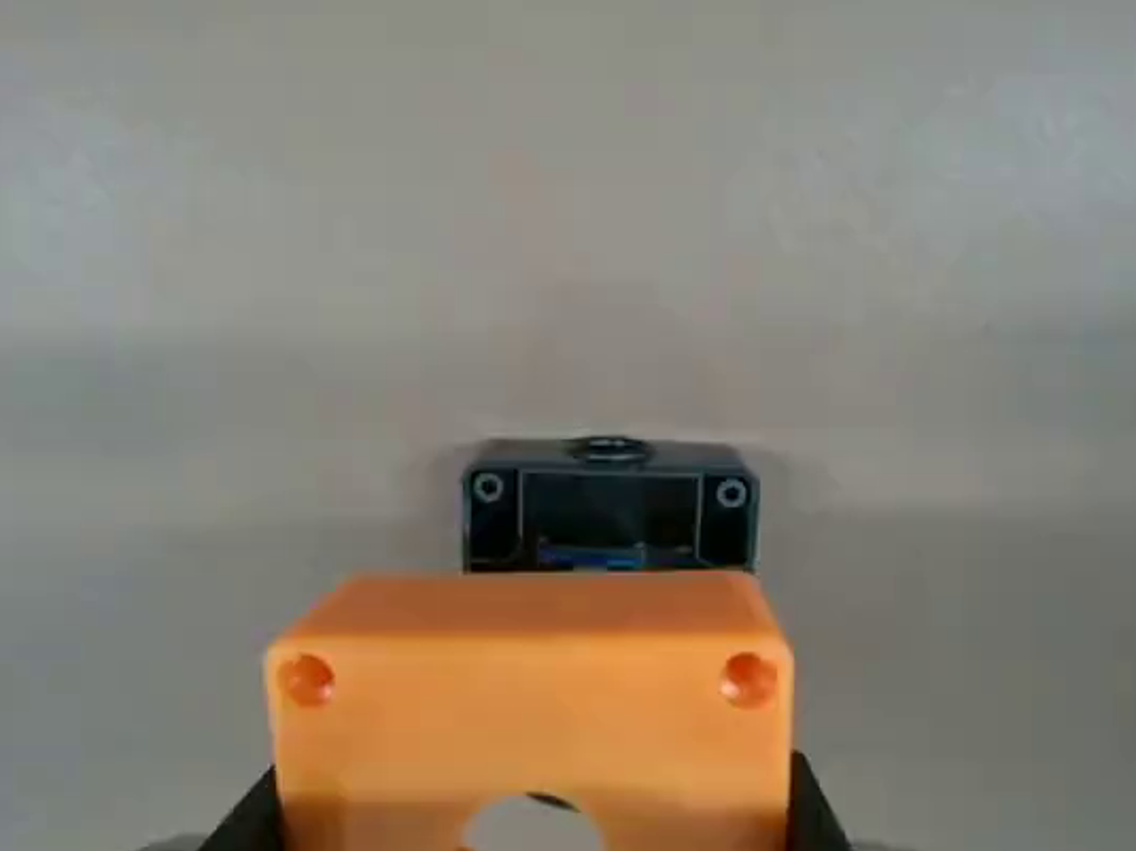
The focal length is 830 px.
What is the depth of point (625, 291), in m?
0.212
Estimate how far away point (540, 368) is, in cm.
21.7
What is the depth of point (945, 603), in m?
0.232
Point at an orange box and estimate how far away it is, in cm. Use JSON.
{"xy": [432, 697], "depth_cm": 11.8}
